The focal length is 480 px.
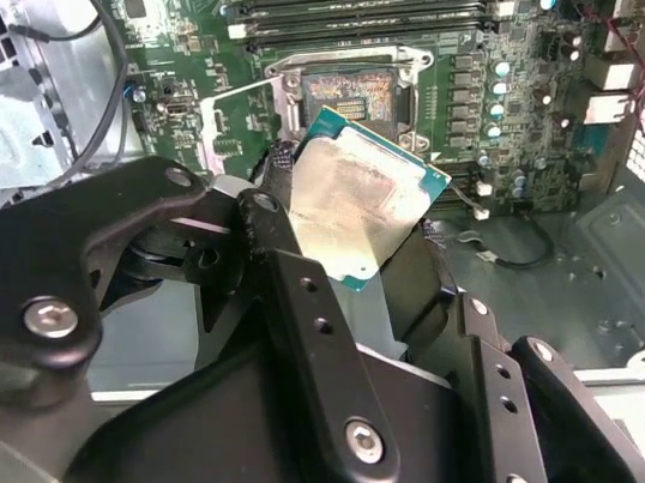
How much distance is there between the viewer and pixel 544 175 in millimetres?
334

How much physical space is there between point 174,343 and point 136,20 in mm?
191

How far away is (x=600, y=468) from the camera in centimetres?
8.8

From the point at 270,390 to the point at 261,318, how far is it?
0.018 m

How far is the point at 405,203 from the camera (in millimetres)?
143

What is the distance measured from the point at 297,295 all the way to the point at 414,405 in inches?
1.09

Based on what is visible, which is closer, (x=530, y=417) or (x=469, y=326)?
(x=530, y=417)

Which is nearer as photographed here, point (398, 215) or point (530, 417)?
point (530, 417)

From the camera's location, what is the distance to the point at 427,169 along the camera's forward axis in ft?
0.459

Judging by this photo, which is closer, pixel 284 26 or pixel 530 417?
pixel 530 417

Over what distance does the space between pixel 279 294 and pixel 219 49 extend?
0.245m

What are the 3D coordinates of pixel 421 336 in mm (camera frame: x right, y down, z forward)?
(25, 24, 123)

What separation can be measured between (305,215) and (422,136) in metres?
0.198

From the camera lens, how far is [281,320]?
0.255 feet

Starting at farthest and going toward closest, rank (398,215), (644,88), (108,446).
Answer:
(644,88) → (398,215) → (108,446)

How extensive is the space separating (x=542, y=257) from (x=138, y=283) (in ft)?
0.928

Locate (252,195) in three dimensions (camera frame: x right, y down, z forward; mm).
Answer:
(-17, -11, 114)

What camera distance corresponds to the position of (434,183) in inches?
5.57

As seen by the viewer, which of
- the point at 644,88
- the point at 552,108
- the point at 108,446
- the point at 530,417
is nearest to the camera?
the point at 108,446

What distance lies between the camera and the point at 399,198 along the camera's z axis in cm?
14.2

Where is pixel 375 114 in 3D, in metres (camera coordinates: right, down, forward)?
(0.034, -0.082, 0.306)

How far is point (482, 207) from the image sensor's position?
1.092 feet

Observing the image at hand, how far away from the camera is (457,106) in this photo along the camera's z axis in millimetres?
300
